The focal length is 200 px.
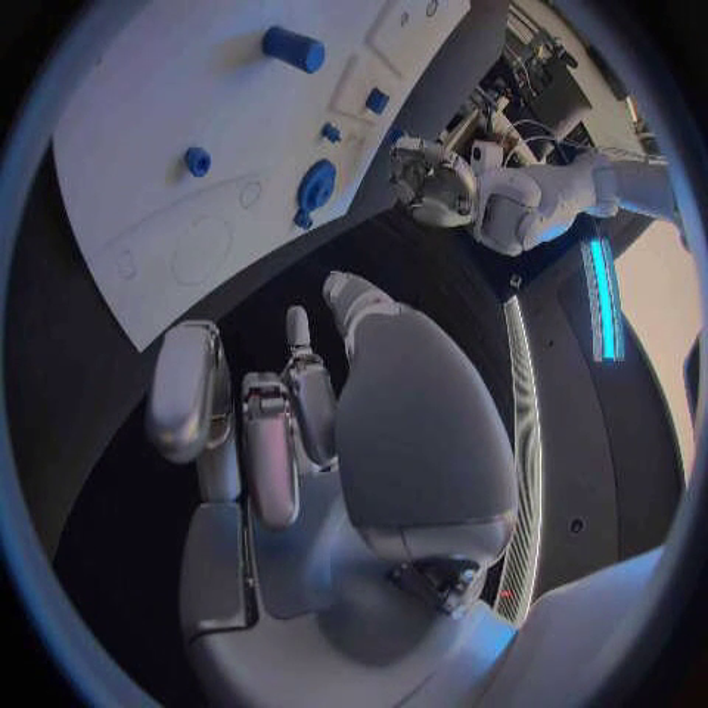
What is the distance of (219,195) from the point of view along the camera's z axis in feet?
0.407

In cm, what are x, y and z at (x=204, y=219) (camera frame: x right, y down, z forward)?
(-11.9, -9.0, 12.7)

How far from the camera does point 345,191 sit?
1.014 feet

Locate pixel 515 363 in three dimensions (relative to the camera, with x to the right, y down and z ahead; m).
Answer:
(1.723, 0.083, 1.624)

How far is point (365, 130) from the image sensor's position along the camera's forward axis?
21.0cm

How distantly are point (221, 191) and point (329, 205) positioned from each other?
0.703 feet

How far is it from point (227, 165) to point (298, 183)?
0.105m

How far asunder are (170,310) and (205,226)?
0.077m

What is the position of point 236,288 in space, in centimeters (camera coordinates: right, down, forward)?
(-15.6, -7.3, 25.0)

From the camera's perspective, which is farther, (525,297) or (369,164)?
(525,297)

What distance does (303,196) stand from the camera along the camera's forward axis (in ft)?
0.694

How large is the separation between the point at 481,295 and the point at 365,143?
2107mm

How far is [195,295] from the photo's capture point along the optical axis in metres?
0.173

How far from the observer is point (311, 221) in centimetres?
25.6

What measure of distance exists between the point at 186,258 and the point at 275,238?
127 mm

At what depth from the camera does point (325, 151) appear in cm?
19.1

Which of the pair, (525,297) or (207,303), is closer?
(207,303)

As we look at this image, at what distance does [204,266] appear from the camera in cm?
16.0

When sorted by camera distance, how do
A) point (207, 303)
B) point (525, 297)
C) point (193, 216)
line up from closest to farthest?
point (193, 216), point (207, 303), point (525, 297)

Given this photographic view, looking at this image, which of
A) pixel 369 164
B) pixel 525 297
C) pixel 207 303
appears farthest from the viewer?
pixel 525 297

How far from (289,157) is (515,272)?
9.913 ft

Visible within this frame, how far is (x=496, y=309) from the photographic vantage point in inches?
77.56
